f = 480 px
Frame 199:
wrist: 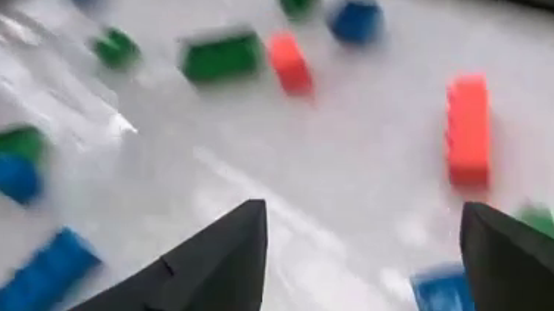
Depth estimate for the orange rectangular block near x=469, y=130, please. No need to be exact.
That's 272 mm.
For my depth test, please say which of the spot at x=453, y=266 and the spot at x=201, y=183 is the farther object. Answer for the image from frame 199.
The spot at x=201, y=183 is further away.
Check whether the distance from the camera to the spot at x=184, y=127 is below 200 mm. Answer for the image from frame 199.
no
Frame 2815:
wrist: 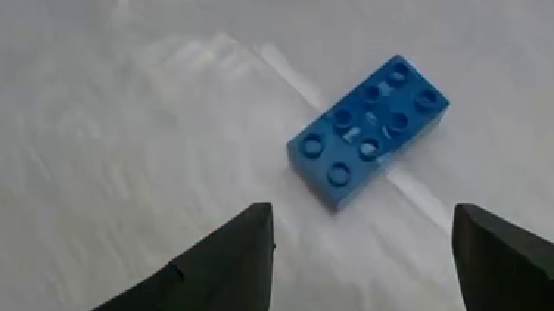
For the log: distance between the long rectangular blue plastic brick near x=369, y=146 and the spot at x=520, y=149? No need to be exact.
It comes to 74 mm.
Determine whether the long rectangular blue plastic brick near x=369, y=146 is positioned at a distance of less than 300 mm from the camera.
yes
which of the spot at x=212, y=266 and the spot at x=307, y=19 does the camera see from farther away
The spot at x=307, y=19 lies farther out.
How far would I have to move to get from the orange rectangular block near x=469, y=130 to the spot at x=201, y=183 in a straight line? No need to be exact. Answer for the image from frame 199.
Somewhere around 191 mm.
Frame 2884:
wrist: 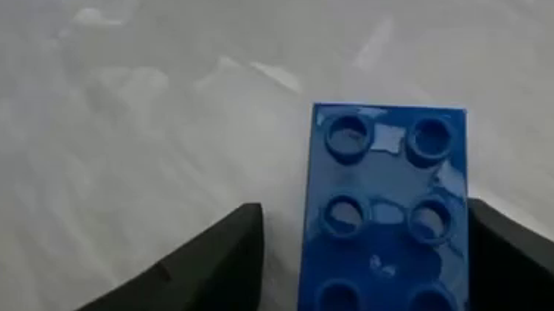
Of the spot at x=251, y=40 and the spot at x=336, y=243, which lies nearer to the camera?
The spot at x=336, y=243 is in front.
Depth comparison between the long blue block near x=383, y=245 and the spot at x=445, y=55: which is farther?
That would be the spot at x=445, y=55.
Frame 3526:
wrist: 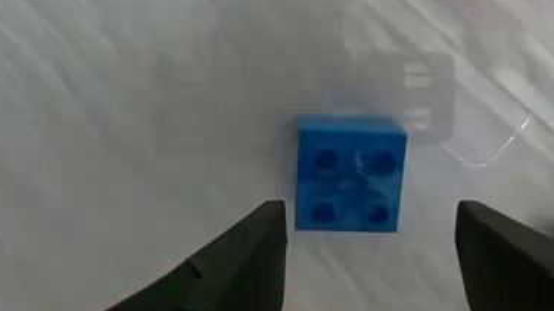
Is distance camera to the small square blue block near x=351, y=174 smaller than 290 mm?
yes
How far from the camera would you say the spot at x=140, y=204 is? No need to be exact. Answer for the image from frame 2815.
It's about 219 mm away.
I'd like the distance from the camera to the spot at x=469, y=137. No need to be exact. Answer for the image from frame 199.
Estimated at 269 mm.
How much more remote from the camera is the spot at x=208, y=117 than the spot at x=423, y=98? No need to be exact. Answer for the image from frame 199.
61 mm farther.
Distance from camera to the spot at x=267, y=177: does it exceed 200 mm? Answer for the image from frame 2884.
no
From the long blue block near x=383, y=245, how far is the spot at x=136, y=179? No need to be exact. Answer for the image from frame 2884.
Around 67 mm, point to point.
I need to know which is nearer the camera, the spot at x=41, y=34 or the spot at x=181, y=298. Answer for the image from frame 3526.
Pretty sure it's the spot at x=181, y=298.
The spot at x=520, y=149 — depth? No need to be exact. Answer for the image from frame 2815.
Approximately 207 mm.
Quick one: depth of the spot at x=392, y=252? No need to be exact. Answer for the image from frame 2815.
200 mm.
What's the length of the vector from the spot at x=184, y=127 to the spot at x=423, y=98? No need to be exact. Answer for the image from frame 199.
Approximately 191 mm.
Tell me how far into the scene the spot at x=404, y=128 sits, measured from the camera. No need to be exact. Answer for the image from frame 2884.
Its depth is about 89 mm.
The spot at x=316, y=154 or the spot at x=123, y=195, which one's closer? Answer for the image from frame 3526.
The spot at x=316, y=154, it seems.
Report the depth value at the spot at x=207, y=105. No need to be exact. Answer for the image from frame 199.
Roughly 405 mm.
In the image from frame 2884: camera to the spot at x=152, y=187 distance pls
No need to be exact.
Maybe 122 mm.
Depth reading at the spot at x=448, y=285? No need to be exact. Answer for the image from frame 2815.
The depth is 193 mm.
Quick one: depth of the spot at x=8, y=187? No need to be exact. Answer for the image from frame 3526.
170 mm.
